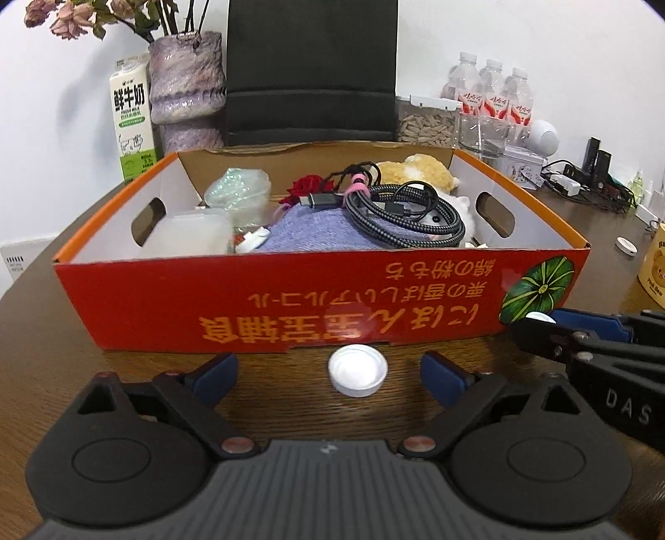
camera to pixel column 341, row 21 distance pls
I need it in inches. 13.2in.
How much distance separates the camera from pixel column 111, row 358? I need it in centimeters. 16.2cm.
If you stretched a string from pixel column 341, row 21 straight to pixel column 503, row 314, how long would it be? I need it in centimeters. 43.6cm.
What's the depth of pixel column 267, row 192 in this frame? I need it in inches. 10.4in.
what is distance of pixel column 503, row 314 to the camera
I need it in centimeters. 17.0cm.
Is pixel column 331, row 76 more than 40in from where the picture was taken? No.
